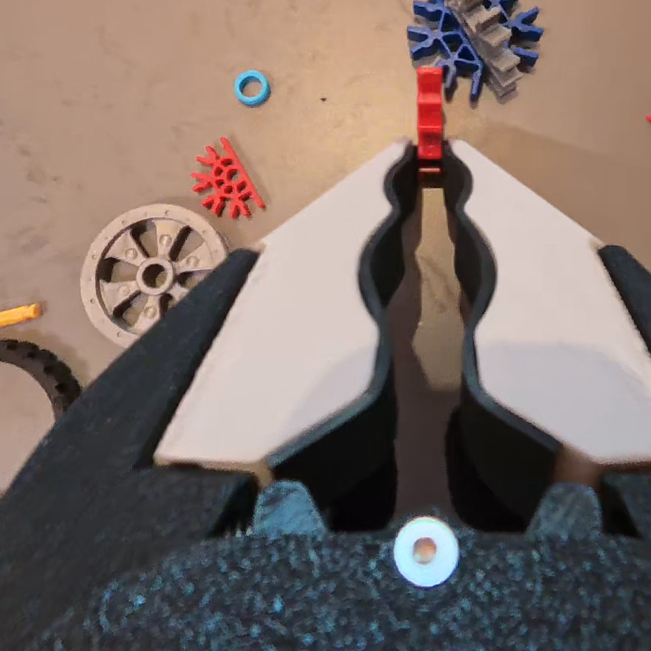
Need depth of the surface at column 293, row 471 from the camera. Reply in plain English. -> The surface at column 293, row 471 appears at a camera distance of 0.071 m.
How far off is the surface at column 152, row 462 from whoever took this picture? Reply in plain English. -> Measured from the camera, the surface at column 152, row 462 is 0.074 m away.
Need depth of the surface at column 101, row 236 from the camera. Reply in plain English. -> Seen from the camera, the surface at column 101, row 236 lies at a depth of 0.158 m.
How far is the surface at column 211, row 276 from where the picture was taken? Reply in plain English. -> The distance from the camera to the surface at column 211, row 276 is 0.095 m.
